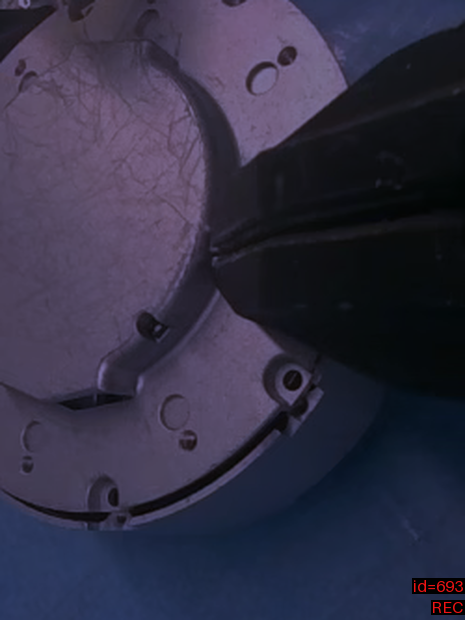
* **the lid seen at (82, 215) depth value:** 11.5 centimeters
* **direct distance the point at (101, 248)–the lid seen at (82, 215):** 0.8 centimeters
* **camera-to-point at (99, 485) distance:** 11.2 centimeters
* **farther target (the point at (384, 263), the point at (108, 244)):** The point at (108, 244)
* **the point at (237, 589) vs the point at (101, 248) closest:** The point at (101, 248)
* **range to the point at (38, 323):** 11.5 centimeters
